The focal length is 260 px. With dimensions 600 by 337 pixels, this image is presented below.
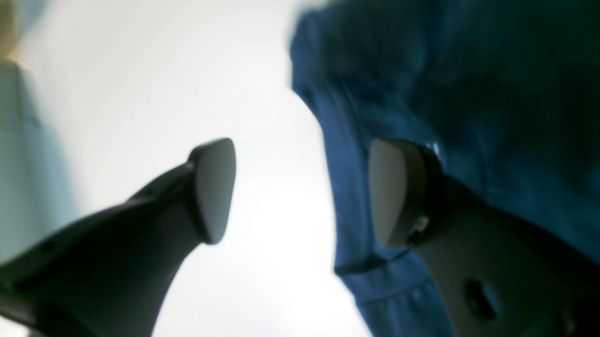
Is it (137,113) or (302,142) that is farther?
(137,113)

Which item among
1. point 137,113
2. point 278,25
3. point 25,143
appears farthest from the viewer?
point 25,143

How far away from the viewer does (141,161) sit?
0.978 ft

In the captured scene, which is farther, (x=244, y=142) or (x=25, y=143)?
(x=25, y=143)

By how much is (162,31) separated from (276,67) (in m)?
0.138

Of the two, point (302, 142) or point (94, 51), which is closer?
point (302, 142)

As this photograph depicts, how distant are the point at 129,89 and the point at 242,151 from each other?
171 mm

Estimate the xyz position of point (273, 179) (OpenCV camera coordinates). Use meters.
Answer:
(-0.028, 0.007, 0.225)

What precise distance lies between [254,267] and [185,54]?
0.217 m

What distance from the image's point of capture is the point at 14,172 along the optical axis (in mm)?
409

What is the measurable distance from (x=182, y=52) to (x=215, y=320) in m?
0.285

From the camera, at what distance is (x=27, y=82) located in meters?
0.403

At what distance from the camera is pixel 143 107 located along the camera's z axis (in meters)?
0.282

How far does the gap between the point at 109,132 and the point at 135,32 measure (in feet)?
0.426

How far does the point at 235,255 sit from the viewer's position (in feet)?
0.839

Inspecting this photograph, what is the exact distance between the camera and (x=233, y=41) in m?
0.221

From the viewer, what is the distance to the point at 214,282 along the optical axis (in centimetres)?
27.4

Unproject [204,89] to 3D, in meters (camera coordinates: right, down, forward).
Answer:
(-0.096, -0.078, 0.241)

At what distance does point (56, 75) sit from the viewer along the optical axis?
0.359 metres

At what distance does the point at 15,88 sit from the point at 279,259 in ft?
1.760

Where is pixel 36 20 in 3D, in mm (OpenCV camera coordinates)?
(-396, -222, 364)

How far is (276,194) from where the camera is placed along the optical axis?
0.226m

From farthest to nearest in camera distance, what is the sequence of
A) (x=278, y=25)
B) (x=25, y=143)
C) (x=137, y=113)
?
(x=25, y=143)
(x=137, y=113)
(x=278, y=25)
